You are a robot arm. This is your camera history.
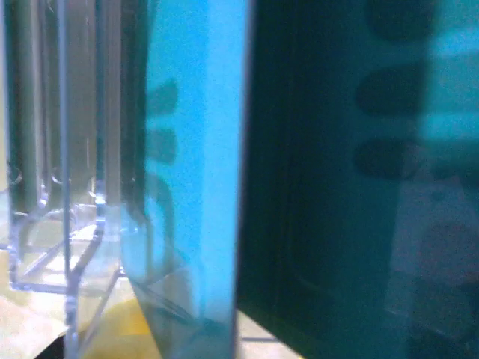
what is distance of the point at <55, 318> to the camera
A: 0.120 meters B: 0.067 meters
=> A
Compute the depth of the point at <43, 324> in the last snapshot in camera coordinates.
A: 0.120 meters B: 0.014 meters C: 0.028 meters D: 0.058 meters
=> A
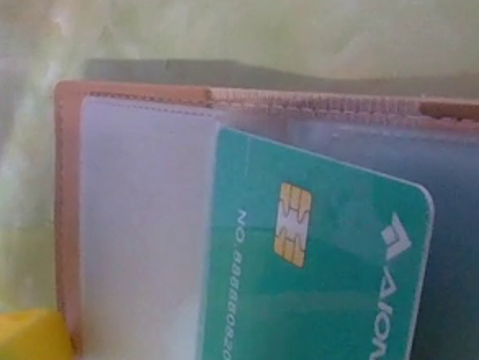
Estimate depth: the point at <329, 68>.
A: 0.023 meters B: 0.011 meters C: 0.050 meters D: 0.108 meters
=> D
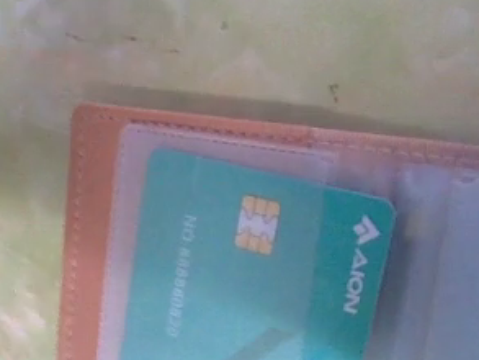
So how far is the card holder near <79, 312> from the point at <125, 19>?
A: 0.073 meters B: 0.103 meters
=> A
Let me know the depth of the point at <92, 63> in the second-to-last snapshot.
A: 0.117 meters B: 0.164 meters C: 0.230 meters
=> B
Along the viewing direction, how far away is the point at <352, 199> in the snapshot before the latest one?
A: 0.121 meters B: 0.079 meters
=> B
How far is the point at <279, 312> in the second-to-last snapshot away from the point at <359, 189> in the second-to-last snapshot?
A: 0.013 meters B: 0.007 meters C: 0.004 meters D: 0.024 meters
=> D
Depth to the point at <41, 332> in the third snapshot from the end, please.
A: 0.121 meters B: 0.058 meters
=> A
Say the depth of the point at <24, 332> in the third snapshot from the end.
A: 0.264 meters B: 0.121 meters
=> B
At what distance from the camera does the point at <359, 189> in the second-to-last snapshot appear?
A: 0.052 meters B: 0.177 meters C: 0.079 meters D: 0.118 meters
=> C
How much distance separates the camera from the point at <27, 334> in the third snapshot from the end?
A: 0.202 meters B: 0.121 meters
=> B
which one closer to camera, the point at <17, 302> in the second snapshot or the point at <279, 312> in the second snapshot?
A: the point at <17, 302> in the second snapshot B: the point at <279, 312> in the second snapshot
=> B
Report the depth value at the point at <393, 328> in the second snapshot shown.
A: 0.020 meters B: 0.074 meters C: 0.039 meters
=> B
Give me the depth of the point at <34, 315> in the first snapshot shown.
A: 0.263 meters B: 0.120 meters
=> B
